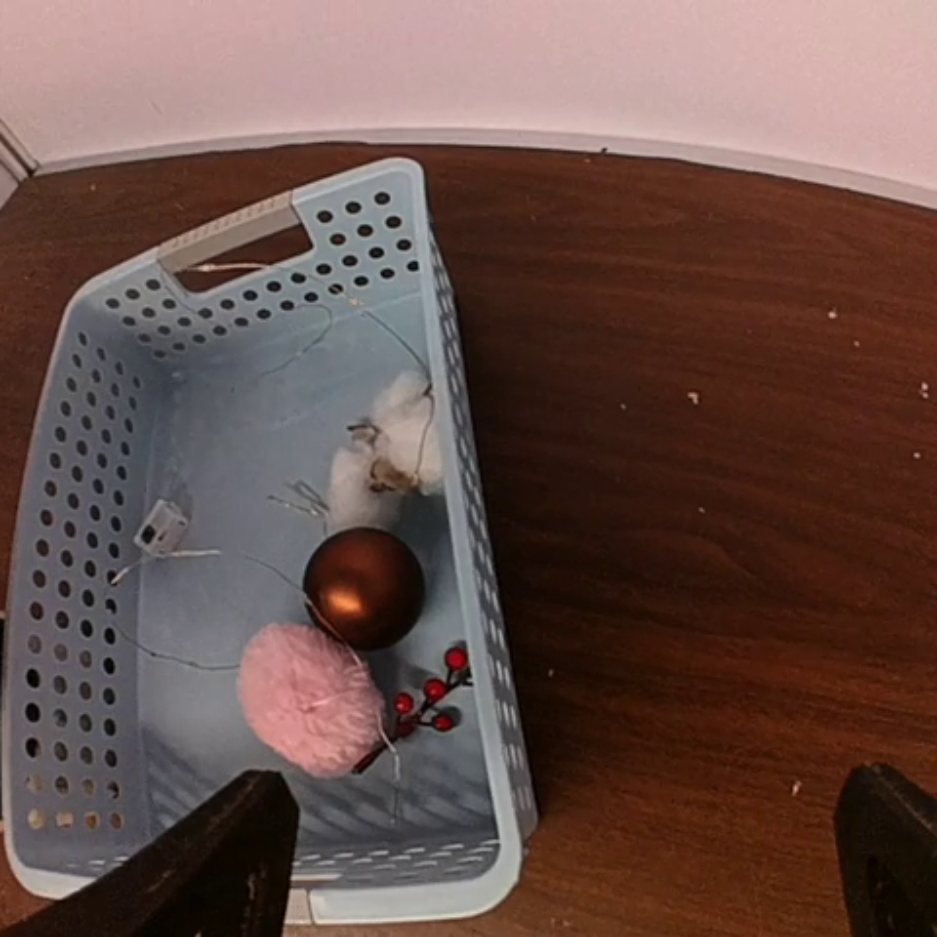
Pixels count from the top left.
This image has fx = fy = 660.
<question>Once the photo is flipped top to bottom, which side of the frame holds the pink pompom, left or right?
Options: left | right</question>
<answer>left</answer>
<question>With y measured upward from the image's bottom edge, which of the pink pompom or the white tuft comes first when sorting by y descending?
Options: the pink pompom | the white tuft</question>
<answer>the white tuft</answer>
